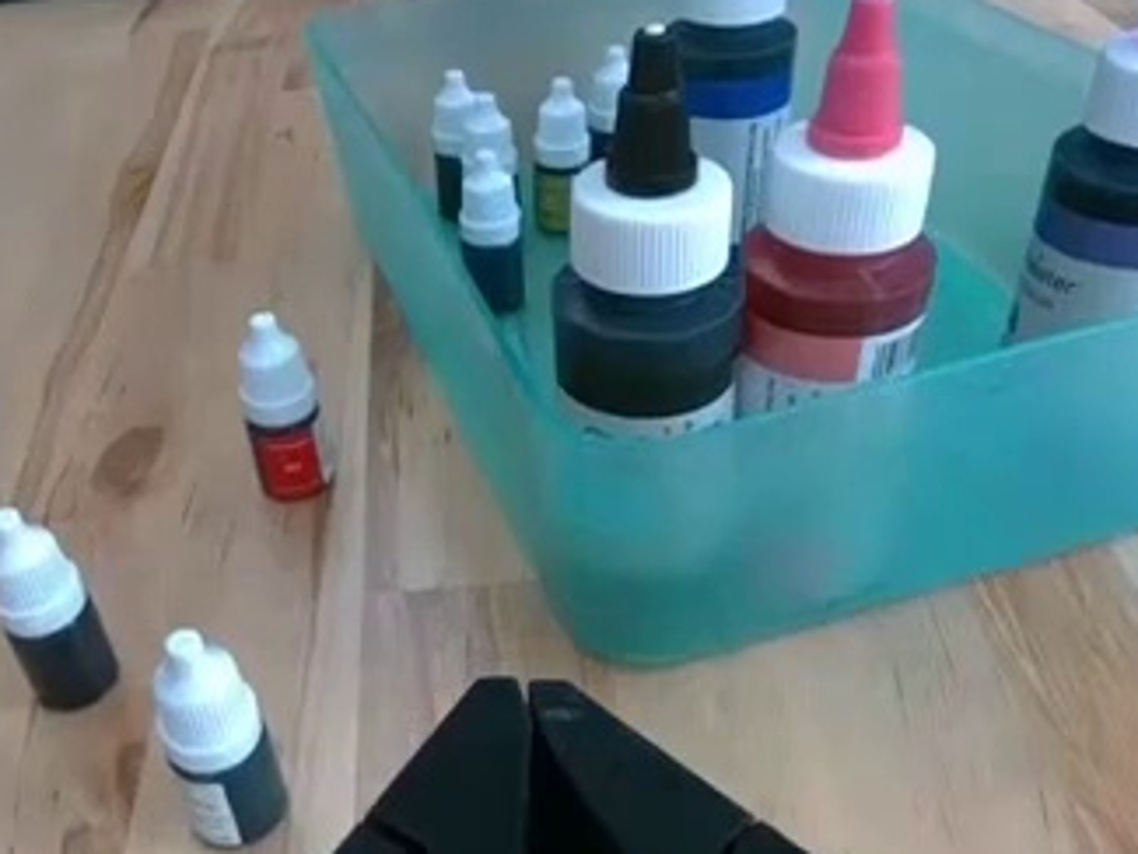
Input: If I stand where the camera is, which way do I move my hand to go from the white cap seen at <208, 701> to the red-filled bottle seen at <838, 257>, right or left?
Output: right
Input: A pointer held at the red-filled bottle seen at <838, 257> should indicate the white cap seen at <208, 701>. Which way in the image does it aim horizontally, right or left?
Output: left
